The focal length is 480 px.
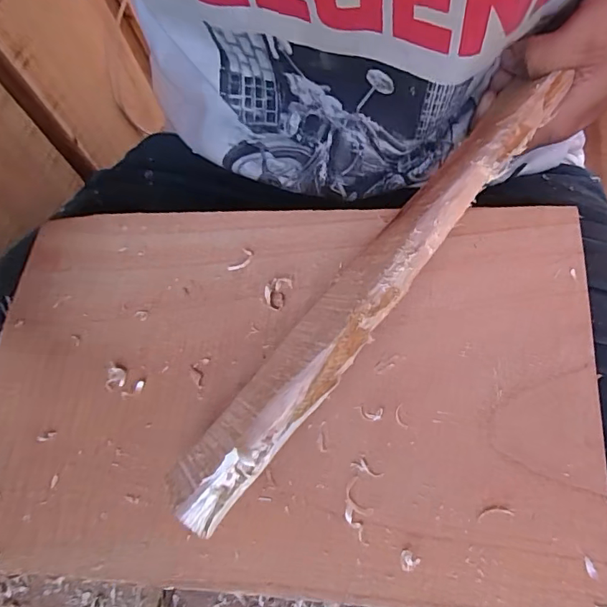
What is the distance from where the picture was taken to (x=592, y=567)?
0.580ft

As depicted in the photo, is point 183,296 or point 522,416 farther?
point 183,296

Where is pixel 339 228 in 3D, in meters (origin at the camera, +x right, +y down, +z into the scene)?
(0.024, -0.043, 0.286)

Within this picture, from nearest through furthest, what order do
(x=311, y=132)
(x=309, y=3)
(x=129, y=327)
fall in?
(x=309, y=3) < (x=129, y=327) < (x=311, y=132)

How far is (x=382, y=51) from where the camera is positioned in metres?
0.254

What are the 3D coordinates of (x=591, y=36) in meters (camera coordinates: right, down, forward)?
(0.143, -0.132, 0.228)

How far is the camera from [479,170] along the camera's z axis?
0.233 metres

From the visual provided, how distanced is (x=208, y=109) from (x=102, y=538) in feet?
0.879

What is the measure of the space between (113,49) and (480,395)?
511 millimetres

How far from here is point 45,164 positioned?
0.481m

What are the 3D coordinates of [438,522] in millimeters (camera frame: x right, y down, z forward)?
(61, 99, 203)

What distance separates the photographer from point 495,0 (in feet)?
0.682

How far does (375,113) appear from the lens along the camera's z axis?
28.6 cm

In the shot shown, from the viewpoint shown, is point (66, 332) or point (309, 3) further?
point (66, 332)

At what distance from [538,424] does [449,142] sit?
0.605ft

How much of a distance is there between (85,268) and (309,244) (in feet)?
0.448

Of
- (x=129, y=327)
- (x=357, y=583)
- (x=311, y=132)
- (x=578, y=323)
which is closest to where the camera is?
(x=357, y=583)

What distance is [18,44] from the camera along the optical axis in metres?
0.447

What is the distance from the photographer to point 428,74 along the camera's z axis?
9.72 inches

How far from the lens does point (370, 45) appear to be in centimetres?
25.5

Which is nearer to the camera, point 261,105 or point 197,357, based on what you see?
point 197,357

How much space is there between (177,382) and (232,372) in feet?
0.098

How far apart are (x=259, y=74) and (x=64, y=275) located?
6.65 inches
